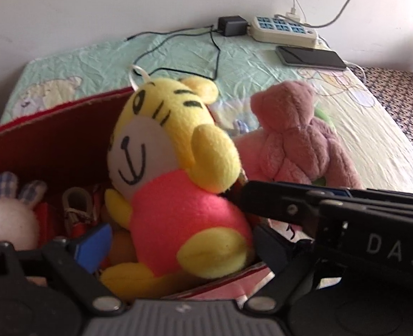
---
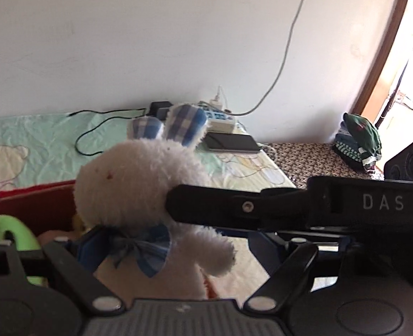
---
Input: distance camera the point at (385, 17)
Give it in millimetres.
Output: 989
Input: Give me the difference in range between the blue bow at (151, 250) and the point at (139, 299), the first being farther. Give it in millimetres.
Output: 56
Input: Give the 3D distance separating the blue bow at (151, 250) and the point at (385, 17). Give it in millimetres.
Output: 1556
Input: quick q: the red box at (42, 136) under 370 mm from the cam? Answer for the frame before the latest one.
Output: Yes.
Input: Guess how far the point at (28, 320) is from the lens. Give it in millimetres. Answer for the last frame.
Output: 44
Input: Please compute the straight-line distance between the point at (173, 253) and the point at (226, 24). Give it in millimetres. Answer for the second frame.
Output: 723
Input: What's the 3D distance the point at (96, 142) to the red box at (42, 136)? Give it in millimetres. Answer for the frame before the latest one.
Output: 59
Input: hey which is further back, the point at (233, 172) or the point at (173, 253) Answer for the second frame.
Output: point at (233, 172)
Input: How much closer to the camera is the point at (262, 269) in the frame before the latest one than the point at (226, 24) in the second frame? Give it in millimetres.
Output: 532
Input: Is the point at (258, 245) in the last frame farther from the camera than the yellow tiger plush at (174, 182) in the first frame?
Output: No.
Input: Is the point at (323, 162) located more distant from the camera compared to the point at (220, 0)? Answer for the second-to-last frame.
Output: No.
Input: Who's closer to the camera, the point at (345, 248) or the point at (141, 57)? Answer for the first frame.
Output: point at (345, 248)
